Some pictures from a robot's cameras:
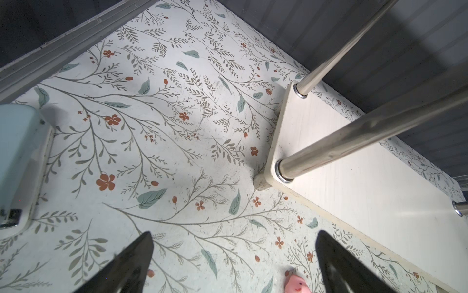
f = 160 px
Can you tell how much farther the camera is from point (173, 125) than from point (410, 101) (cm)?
14.2 cm.
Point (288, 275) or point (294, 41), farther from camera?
Point (294, 41).
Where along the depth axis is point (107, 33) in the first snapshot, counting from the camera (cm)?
26.1 cm.
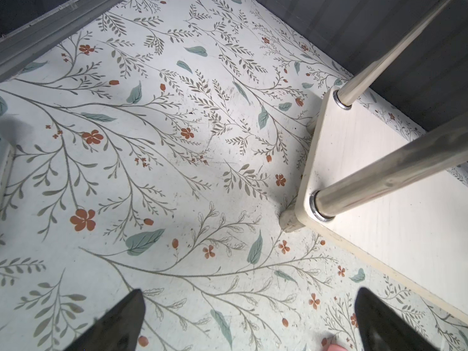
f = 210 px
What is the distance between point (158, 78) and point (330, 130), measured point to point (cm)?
21.7 cm.
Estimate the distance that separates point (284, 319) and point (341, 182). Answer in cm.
14.1 cm.
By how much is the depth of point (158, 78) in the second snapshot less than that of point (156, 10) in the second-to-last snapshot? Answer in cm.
4.8 cm.
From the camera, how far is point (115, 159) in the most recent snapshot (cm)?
21.6 cm.
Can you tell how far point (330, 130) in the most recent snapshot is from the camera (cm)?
24.5 cm.
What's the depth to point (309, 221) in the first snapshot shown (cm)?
27.7 cm.
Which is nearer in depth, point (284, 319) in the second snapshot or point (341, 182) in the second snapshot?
Point (341, 182) in the second snapshot.
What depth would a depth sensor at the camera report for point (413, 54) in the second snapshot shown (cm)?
41.5 cm.
